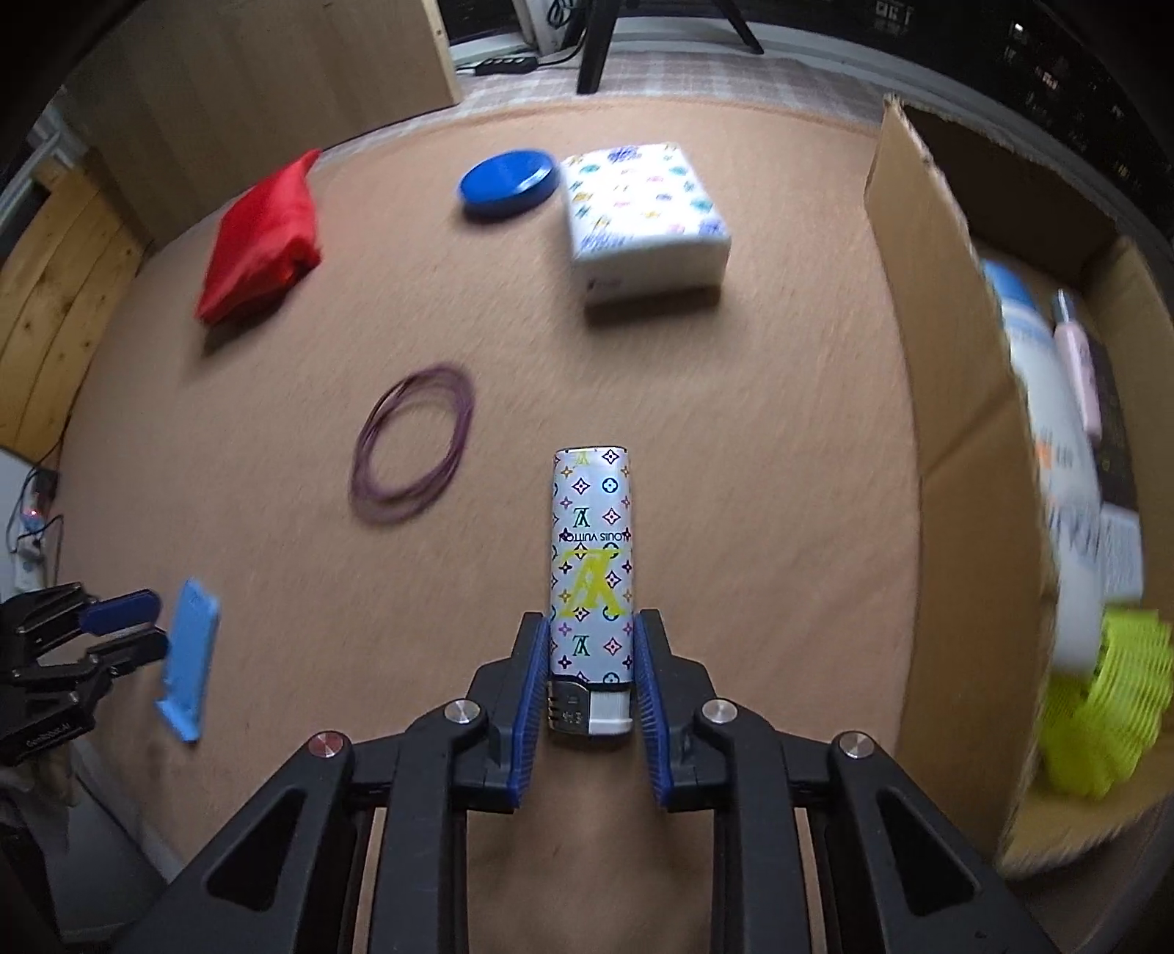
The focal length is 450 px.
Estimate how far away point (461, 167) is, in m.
0.199
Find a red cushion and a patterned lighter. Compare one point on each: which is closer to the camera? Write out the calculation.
Red cushion: pixel (266, 243), depth ≈ 16.5 cm
Patterned lighter: pixel (593, 501), depth ≈ 12.2 cm
Comparison: 12.2 < 16.5
Closer to the camera: patterned lighter
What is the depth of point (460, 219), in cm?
18.4
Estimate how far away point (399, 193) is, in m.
0.203
